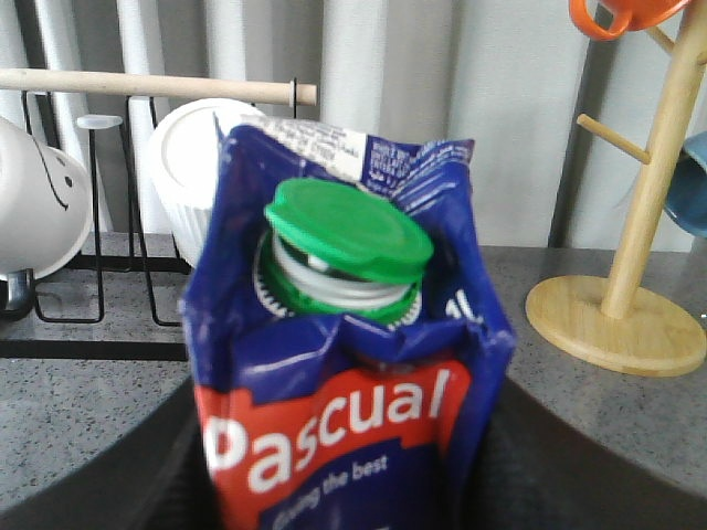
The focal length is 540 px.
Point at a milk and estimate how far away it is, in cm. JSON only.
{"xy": [341, 375], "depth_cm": 7.5}
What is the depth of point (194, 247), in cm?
31.1
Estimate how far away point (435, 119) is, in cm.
52.5
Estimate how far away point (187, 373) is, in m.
0.357
